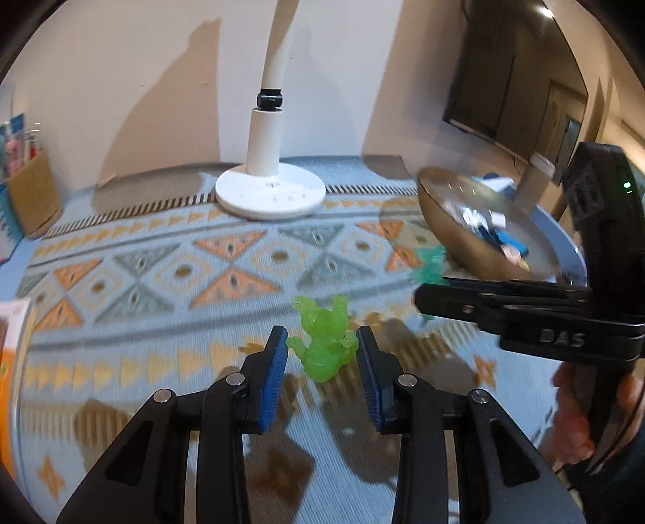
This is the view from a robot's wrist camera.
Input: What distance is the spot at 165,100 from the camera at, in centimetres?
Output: 25.3
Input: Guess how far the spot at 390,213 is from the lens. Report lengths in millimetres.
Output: 361
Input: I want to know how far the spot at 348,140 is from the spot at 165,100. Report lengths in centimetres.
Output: 33.3
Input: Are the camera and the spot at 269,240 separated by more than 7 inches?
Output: yes
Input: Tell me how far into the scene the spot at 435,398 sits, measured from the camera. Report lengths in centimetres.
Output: 6.5
